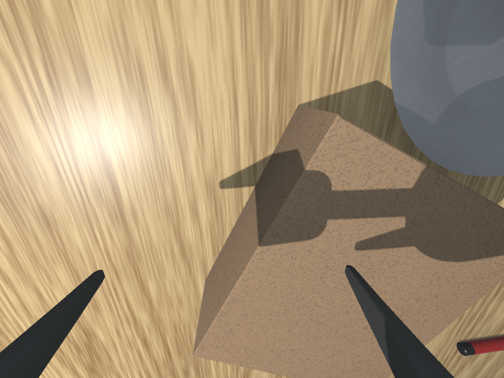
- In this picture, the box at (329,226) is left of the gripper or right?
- Easy: right.
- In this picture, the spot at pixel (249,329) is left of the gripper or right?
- Easy: right.
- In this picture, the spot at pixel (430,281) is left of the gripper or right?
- Easy: right.
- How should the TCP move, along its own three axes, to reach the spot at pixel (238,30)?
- Head 0.2 in to the right, 4.1 in up and 2.8 in forward.
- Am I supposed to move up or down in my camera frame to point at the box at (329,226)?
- Camera frame says up.
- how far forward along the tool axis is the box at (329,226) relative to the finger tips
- That'd be 0.5 in.
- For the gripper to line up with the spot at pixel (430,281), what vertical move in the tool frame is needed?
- Should be 0.9 in down.
